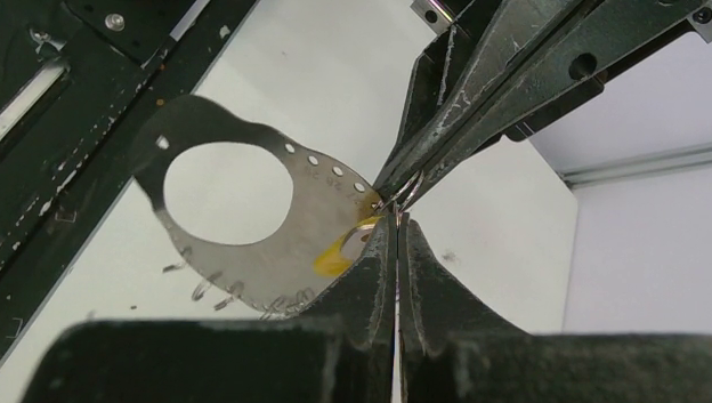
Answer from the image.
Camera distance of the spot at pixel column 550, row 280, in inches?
Looks like 32.7 inches.
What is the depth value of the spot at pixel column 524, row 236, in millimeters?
I'd say 796 millimeters.
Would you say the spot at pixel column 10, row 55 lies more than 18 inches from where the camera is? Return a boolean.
False
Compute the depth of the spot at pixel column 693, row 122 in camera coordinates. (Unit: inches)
Estimated at 29.7 inches.
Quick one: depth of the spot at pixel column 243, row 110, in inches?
Somewhere near 19.1 inches.
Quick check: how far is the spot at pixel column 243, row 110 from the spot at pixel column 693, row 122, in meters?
About 0.719 meters apart.
